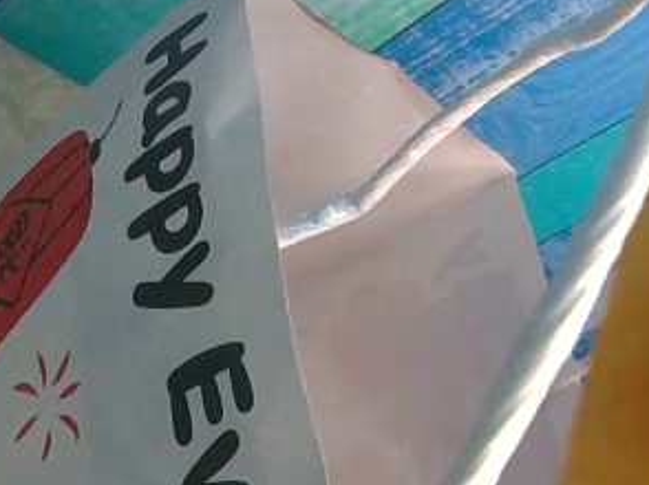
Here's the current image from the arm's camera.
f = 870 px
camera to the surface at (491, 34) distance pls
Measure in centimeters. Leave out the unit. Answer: 56.9
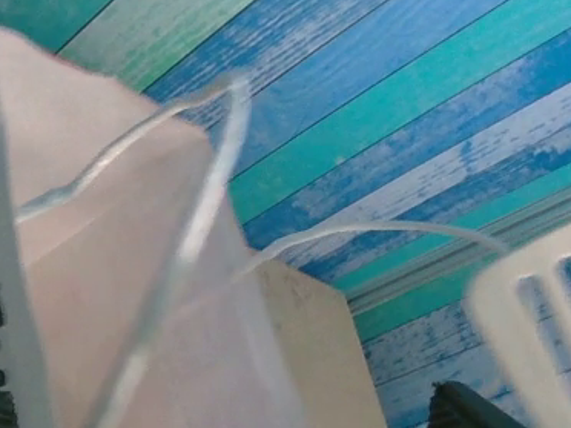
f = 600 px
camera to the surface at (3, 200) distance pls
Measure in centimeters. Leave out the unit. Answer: 15.1
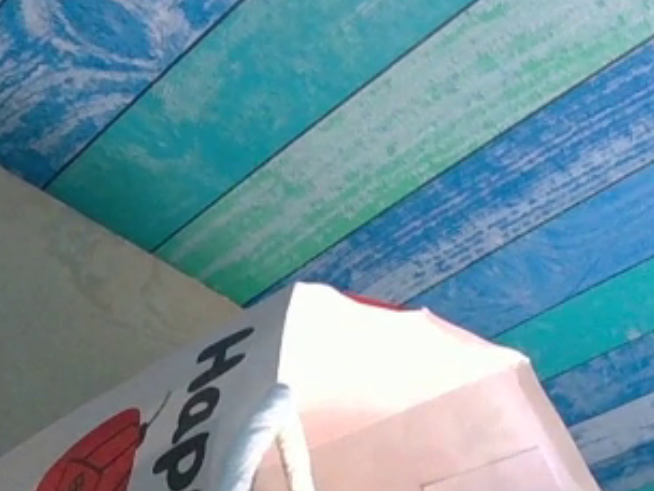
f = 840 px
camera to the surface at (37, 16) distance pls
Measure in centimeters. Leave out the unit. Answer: 45.5
